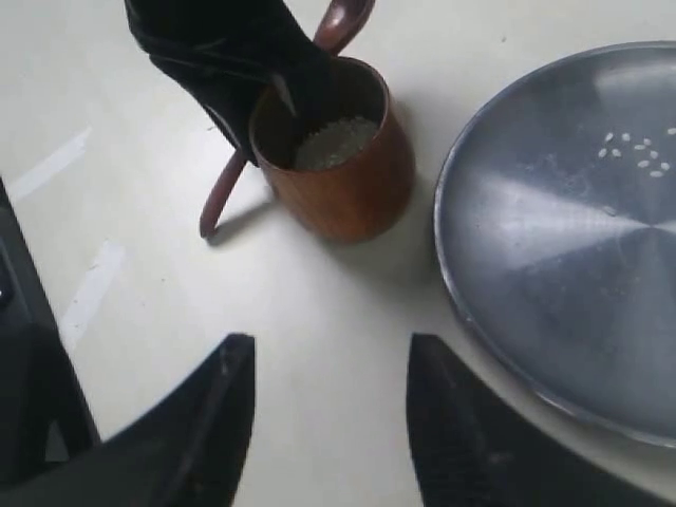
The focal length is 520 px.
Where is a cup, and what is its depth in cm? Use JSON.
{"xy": [351, 201], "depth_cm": 23.6}
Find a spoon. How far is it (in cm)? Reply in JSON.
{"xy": [334, 29], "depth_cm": 24.4}
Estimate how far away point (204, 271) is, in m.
0.30
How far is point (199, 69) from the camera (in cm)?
21.1
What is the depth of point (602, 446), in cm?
21.7
